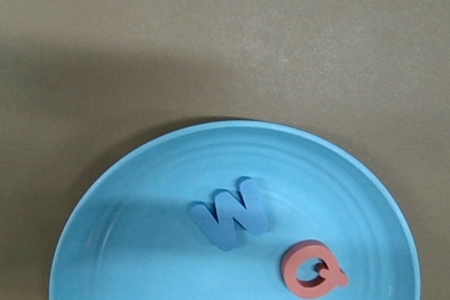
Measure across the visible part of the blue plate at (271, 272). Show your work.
Real span ~ 19.3 cm
Endpoints: (52, 272), (418, 272)
Span in the image = 418 - 52 = 366 px
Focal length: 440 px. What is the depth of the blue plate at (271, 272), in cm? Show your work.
Depth = focal length * real span / span in the image = 440 * 19.3 / 366 = 23.2 cm
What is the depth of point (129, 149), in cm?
24.2
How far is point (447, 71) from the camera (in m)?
0.24
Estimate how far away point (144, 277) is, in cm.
25.0
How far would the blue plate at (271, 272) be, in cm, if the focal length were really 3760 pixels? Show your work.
Depth = focal length * real span / span in the image = 3760 * 19.3 / 366 = 198.3 cm
